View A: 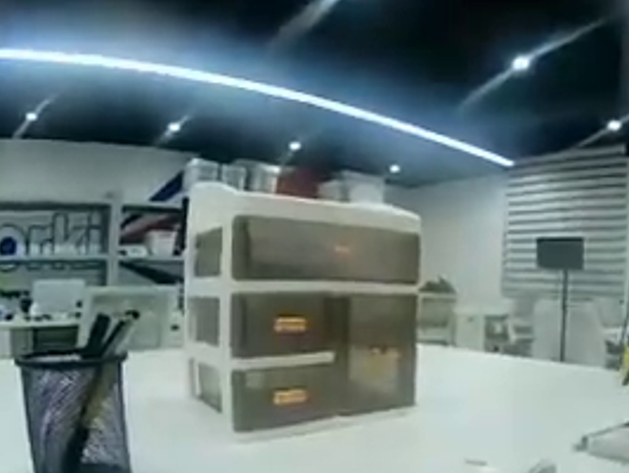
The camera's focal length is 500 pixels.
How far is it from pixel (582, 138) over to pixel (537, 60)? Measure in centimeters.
Pixel (582, 138) and pixel (537, 60) sit about 176 cm from each other.
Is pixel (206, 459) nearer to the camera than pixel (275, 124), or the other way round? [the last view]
Of pixel (275, 124) and pixel (206, 459), the camera is closer to pixel (206, 459).
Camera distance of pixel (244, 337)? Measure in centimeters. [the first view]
From where the picture was taken, pixel (244, 337) is about 45 cm away.
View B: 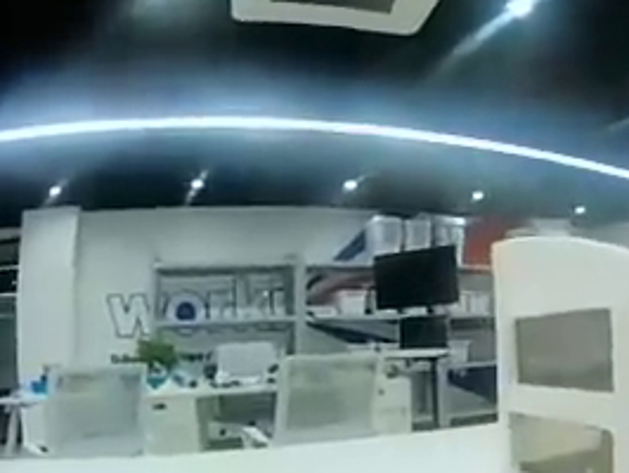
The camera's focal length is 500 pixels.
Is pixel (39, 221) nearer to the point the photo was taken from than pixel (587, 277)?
No.
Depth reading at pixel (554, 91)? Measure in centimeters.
The depth of pixel (554, 91) is 331 cm.
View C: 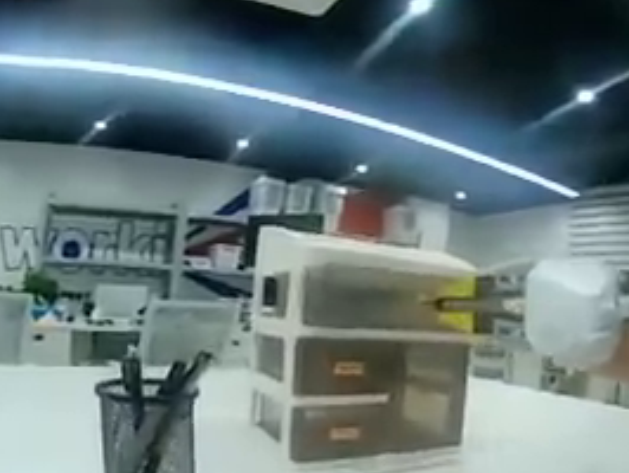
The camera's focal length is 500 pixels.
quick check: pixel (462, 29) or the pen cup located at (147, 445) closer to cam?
Checking pixel (462, 29) against the pen cup located at (147, 445), the one with less depth is the pen cup located at (147, 445).
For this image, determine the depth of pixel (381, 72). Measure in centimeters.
The z-distance from the camera to pixel (381, 72) is 374 cm.
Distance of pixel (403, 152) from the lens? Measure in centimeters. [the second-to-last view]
The camera is separated from pixel (403, 152) by 465 cm.
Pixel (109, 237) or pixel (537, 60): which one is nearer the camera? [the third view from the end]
Of pixel (109, 237) and pixel (537, 60), the lower depth value goes to pixel (537, 60).
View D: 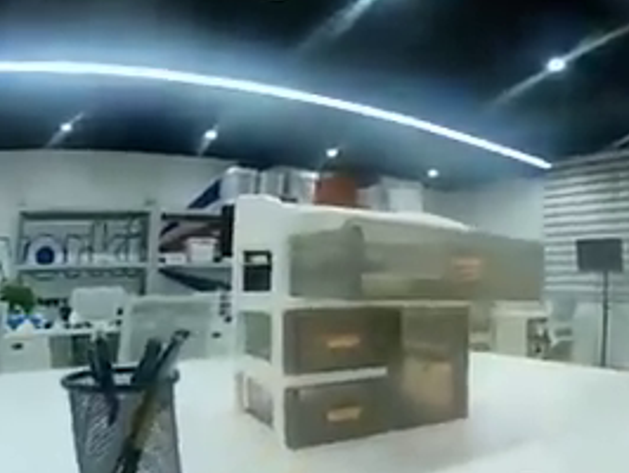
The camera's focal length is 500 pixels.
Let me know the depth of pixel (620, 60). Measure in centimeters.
The camera is separated from pixel (620, 60) by 323 cm.
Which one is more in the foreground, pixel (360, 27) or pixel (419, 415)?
Depth-wise, of pixel (360, 27) and pixel (419, 415), the nearer is pixel (419, 415).
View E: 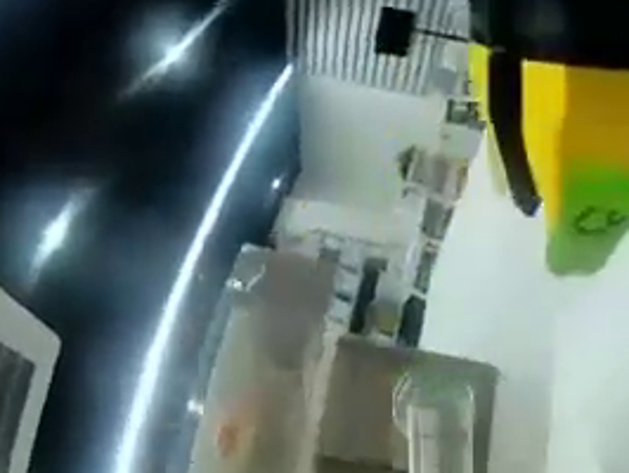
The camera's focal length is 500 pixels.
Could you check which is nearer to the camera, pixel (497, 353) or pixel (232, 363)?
Between pixel (497, 353) and pixel (232, 363), the lens is nearest to pixel (232, 363).
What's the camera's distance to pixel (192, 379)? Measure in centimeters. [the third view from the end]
The z-distance from the camera to pixel (192, 379) is 36 cm.
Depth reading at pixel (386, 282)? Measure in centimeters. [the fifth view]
The distance between the camera and pixel (386, 282) comes out to 574 cm.
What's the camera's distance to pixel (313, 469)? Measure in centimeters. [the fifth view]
Pixel (313, 469) lies at roughly 33 cm from the camera.
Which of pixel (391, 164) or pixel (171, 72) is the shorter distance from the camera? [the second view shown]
From the camera's viewpoint, the closer of pixel (391, 164) and pixel (171, 72) is pixel (171, 72).
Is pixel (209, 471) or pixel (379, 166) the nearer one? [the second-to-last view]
Weighing pixel (209, 471) against pixel (379, 166) for camera distance, the nearer is pixel (209, 471).
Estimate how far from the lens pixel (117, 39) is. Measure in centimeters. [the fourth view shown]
The z-distance from the camera to pixel (117, 39) is 337 cm.
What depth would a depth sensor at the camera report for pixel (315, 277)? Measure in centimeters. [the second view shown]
Pixel (315, 277) lies at roughly 528 cm from the camera.
